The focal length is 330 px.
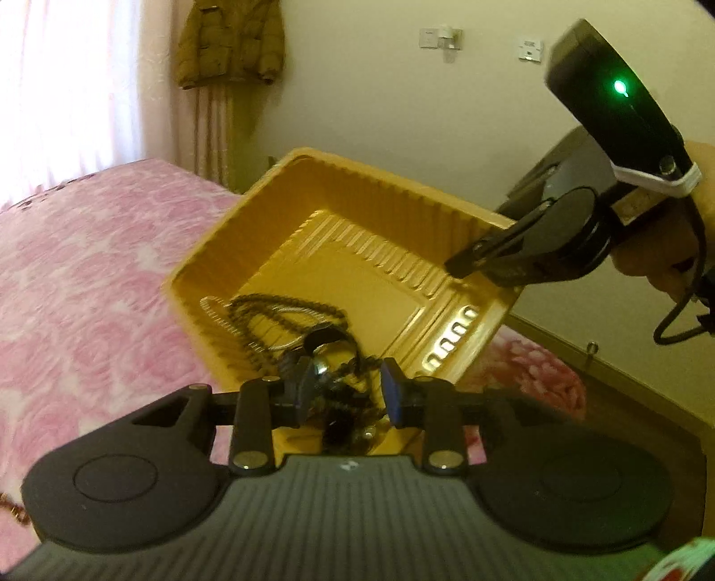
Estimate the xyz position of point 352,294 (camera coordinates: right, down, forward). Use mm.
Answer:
(3, 10, 294)

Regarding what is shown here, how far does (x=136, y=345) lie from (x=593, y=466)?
1.170 ft

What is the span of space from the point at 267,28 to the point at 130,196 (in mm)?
1394

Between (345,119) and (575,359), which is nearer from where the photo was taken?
(575,359)

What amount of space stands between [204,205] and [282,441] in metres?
0.56

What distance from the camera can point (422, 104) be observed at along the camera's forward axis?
1.15m

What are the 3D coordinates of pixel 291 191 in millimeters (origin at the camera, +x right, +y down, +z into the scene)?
(-61, -97, 342)

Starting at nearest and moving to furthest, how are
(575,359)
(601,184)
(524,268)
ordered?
(601,184)
(524,268)
(575,359)

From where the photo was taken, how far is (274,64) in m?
1.49

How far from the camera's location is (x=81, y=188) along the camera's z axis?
78.8 centimetres

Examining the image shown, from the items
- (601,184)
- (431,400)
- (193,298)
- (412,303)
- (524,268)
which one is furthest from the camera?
(193,298)

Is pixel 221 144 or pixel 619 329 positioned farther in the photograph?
pixel 221 144

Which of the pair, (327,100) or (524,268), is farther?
(327,100)

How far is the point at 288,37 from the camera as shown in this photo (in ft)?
4.75

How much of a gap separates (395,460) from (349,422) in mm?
156

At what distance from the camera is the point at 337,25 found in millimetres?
1227

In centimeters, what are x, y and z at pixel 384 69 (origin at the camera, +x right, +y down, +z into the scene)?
(15.0, -89.4, 118.6)

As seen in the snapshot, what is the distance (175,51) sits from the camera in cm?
130.5

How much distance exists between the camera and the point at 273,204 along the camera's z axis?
13.31 inches

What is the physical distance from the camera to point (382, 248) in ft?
1.01

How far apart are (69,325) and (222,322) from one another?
0.727 feet

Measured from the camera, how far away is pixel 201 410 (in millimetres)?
78

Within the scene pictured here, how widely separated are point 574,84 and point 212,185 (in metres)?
0.81
